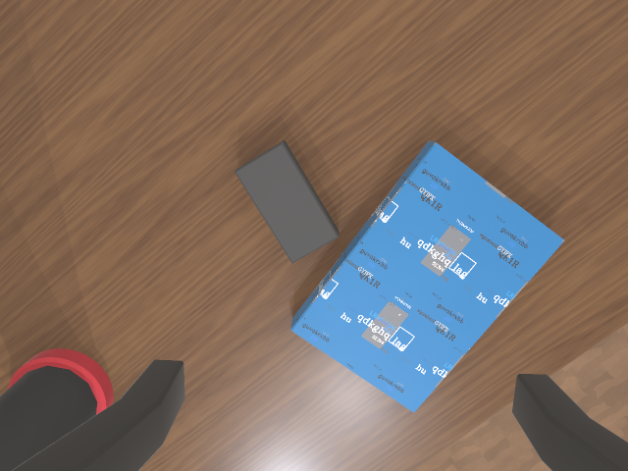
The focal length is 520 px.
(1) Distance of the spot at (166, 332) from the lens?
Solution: Roughly 47.1 centimeters.
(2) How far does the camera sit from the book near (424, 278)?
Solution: Roughly 42.8 centimeters.
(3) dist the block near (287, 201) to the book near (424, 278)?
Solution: Roughly 12.8 centimeters.
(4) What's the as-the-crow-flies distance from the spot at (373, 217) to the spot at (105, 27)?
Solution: Roughly 26.0 centimeters.
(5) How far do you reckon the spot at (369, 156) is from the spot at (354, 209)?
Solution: Roughly 4.6 centimeters.
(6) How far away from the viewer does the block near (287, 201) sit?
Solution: Roughly 41.4 centimeters.
